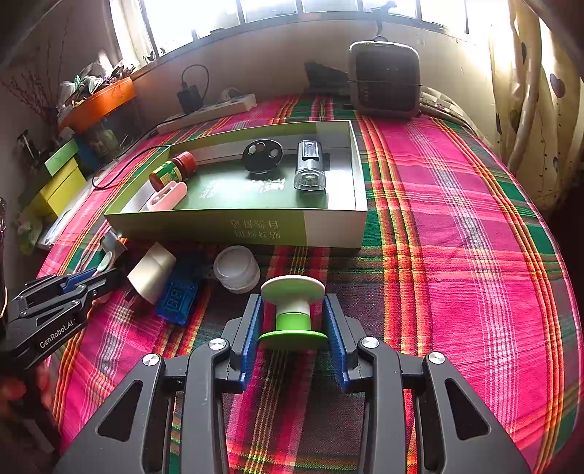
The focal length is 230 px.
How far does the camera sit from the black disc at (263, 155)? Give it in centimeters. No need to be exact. 22
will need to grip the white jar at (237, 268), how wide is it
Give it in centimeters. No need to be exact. 3
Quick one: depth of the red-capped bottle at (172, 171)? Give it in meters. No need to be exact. 0.22
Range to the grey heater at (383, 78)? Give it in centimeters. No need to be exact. 25
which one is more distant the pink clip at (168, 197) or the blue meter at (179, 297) pink clip
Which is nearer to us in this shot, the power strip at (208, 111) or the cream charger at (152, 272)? cream charger
